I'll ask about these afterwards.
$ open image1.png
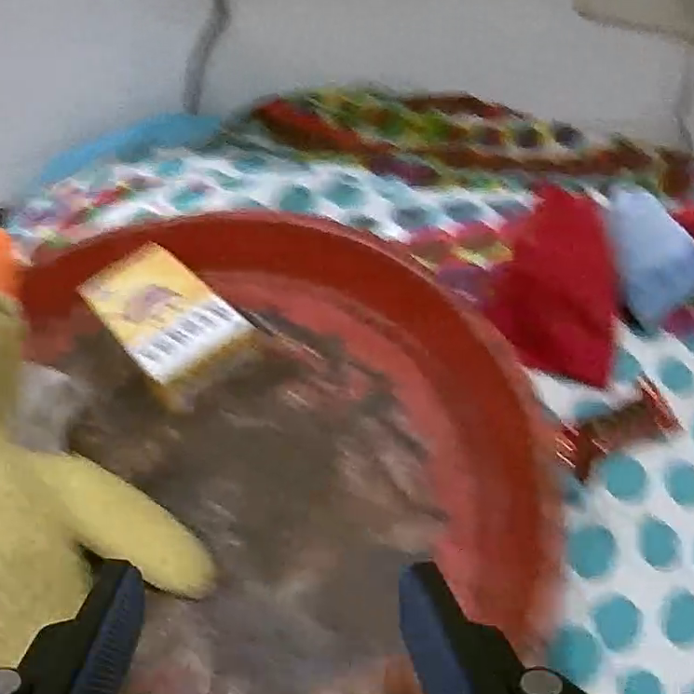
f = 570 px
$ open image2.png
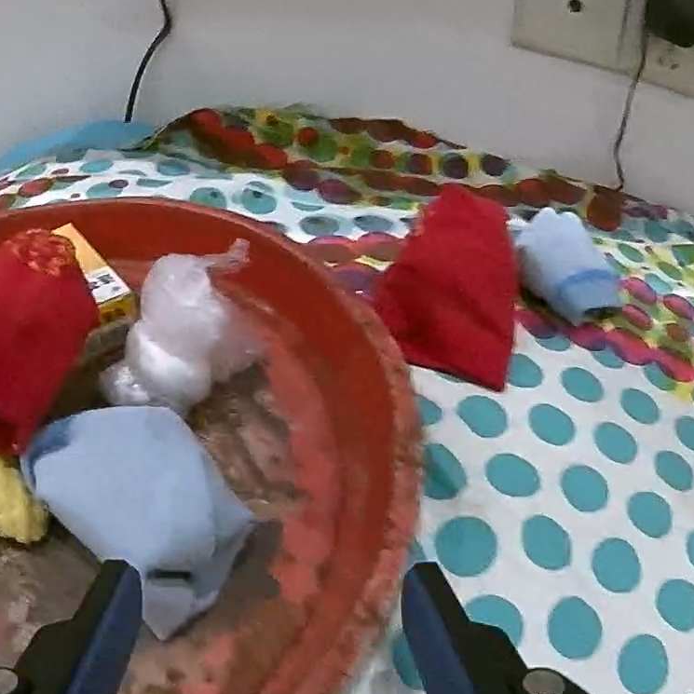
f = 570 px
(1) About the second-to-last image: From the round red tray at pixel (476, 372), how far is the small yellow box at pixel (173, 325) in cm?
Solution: 13.9
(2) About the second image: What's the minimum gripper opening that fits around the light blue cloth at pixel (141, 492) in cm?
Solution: 4.8
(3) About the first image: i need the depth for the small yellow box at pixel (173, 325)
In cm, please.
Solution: 26.3
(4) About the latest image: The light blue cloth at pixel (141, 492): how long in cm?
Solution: 8.0
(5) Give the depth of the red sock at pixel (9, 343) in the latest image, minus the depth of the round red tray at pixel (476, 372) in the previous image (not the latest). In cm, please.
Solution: -5.7
